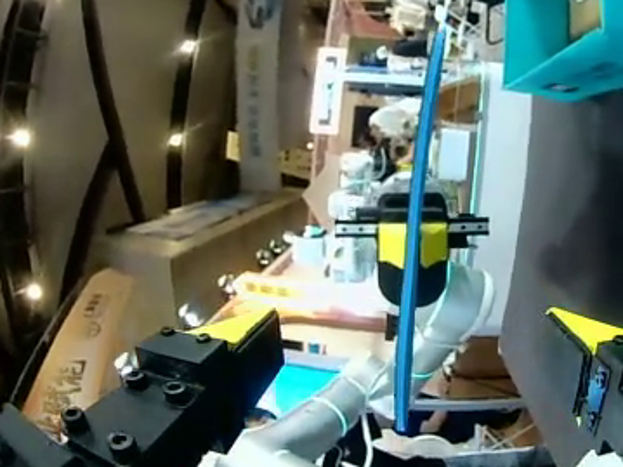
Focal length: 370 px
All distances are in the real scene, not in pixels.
point (160, 290) to point (479, 381) dist = 4.48 meters
camera proximity point (273, 131) vs point (148, 264) = point (148, 264)
point (160, 290) depth from viewpoint = 5.01 meters
